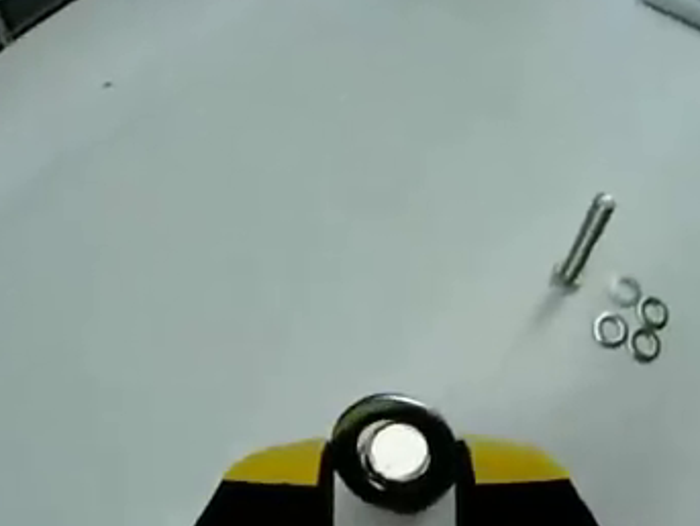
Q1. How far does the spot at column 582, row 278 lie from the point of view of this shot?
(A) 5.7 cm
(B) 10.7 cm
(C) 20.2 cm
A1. C

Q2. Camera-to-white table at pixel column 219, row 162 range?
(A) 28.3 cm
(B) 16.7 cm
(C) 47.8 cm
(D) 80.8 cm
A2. A

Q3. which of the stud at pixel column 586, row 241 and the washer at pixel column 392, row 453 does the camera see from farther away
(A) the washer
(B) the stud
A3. B

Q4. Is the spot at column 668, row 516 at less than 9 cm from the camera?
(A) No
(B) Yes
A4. A

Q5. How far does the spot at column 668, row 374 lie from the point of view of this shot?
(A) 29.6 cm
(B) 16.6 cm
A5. B

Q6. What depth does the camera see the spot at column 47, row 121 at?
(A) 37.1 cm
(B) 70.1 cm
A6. A

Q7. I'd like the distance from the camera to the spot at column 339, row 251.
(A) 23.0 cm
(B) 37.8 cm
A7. A

